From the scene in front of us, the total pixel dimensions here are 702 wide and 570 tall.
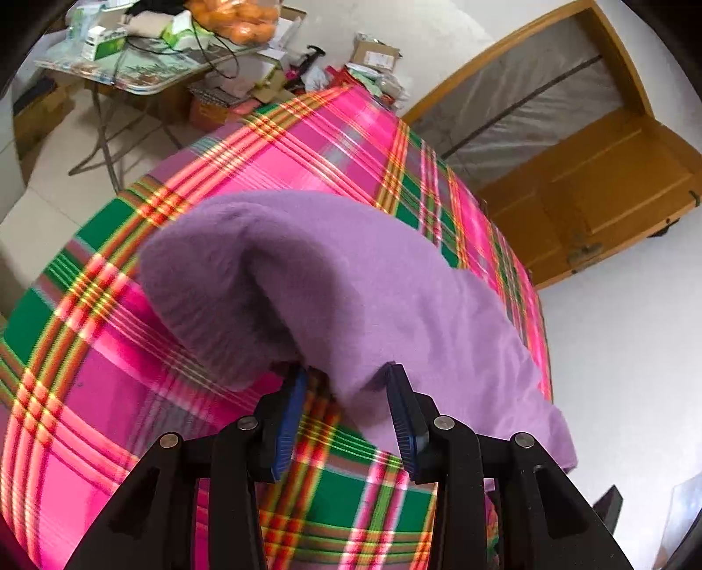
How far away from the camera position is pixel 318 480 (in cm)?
13.4

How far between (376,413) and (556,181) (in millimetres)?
1717

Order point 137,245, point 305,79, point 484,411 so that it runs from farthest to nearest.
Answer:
point 305,79 → point 484,411 → point 137,245

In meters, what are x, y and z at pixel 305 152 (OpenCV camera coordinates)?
(-0.043, -0.143, 0.229)

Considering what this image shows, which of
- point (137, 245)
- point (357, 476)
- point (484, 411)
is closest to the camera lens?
point (137, 245)

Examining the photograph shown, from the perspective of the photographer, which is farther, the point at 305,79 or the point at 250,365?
the point at 305,79

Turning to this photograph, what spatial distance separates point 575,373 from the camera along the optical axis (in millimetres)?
851

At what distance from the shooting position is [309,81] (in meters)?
1.002

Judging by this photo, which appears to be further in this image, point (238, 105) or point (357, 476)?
point (238, 105)

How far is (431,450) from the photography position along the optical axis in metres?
0.069

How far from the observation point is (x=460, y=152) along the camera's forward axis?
1.555m

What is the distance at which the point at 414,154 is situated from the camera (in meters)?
0.410

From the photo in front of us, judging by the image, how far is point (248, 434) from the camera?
0.226 feet

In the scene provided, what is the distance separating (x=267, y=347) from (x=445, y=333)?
14.6cm

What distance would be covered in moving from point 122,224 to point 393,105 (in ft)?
4.348

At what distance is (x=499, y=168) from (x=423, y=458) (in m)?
2.080

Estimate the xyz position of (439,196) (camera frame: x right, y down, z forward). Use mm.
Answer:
(145, -169, 396)

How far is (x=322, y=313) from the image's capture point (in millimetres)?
115

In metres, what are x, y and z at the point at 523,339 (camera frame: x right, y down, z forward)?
(0.328, 0.072, 0.432)

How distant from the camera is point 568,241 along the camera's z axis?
0.918 metres

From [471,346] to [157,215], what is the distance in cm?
27.2

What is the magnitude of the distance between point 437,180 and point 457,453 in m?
0.458

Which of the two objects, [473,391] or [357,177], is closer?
[473,391]
